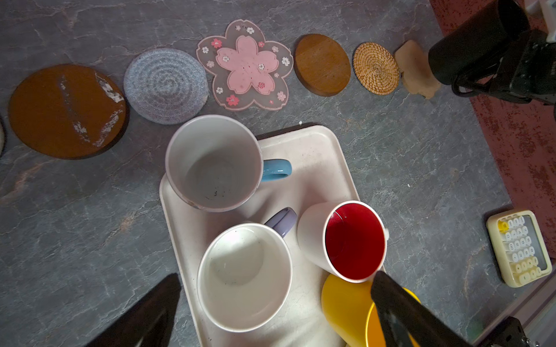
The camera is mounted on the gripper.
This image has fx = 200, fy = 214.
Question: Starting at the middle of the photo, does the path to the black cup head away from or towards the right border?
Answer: Towards

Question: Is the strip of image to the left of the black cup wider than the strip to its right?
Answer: Yes

